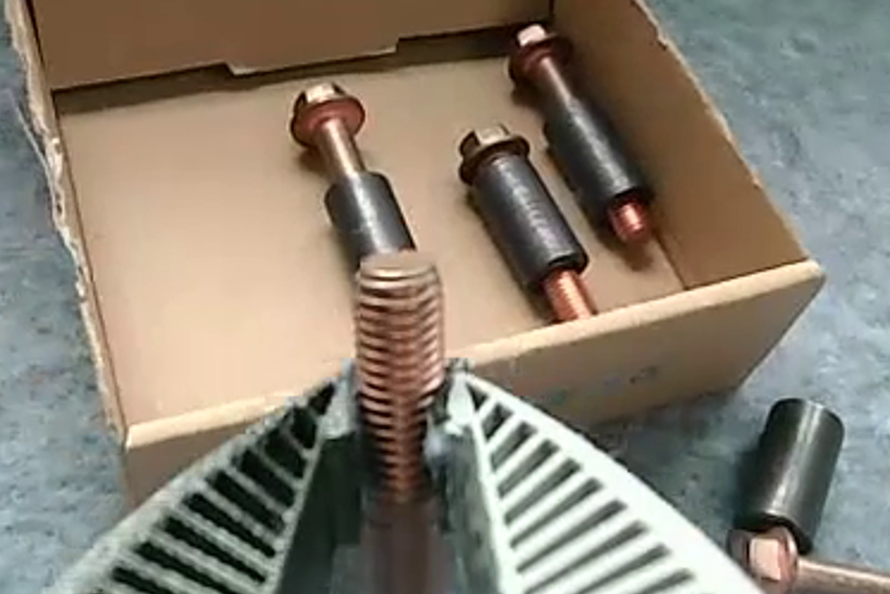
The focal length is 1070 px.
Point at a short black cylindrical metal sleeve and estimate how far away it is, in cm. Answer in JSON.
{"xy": [800, 444], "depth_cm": 25.0}
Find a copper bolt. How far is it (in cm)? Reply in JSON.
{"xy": [767, 554], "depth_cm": 23.4}
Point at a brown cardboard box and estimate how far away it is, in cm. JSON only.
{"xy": [175, 15], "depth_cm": 29.2}
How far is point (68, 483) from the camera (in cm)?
23.6
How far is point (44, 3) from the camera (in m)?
0.277
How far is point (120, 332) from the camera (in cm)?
25.7
